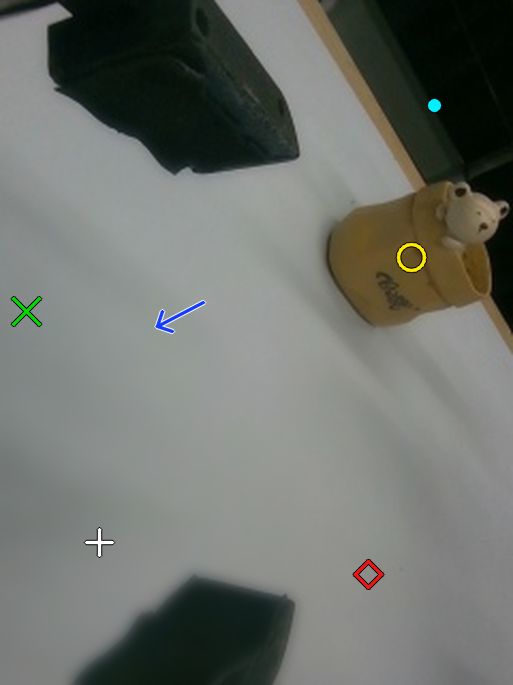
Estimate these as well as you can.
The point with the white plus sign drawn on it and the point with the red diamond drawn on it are 17cm apart.
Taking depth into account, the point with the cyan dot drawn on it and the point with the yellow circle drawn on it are 167cm apart.
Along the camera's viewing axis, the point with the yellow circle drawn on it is 27cm out.
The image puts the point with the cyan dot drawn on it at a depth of 164cm.
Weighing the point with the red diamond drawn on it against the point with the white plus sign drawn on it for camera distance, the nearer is the point with the white plus sign drawn on it.
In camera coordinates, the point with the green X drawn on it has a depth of 15cm.
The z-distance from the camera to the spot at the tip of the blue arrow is 19cm.
